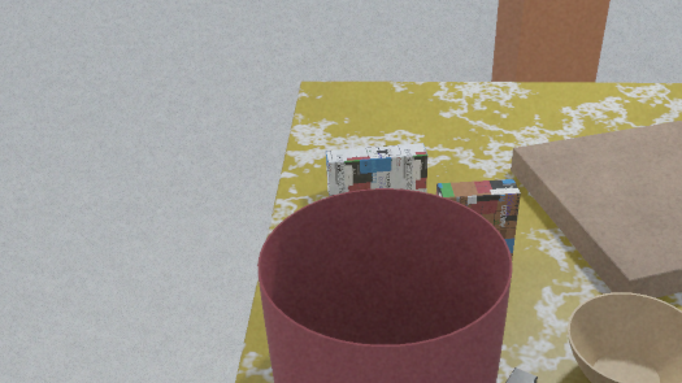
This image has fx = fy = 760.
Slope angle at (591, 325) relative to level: 61°
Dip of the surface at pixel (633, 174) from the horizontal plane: 0°
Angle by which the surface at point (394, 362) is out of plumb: 0°
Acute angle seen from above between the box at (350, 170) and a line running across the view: 6°
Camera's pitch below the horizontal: 33°
